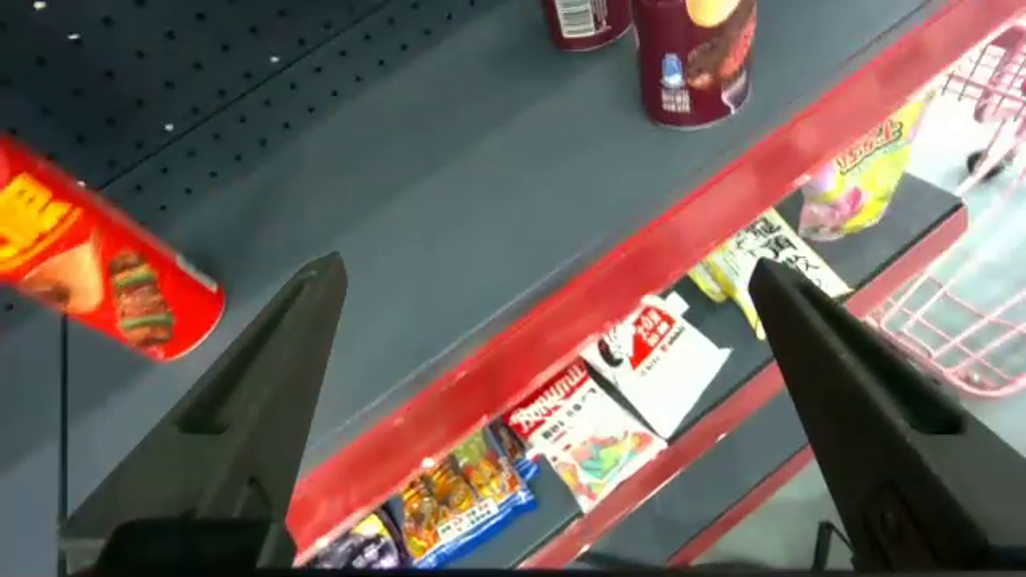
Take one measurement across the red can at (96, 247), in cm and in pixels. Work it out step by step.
Actual size ≈ 6.2 cm
Edges: (55, 307), (121, 212)
Size in the image = √((121 − 55)² + (307 − 212)²) = 116 px
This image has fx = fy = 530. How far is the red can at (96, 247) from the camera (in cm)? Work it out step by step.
Depth = focal length × actual size / size in the image = 530 × 6.2 / 116 = 28.3 cm
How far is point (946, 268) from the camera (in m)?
1.138
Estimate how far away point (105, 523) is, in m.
0.065
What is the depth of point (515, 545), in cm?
61.0
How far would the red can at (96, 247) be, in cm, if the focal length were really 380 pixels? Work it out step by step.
Depth = focal length × actual size / size in the image = 380 × 6.2 / 116 = 20.3 cm
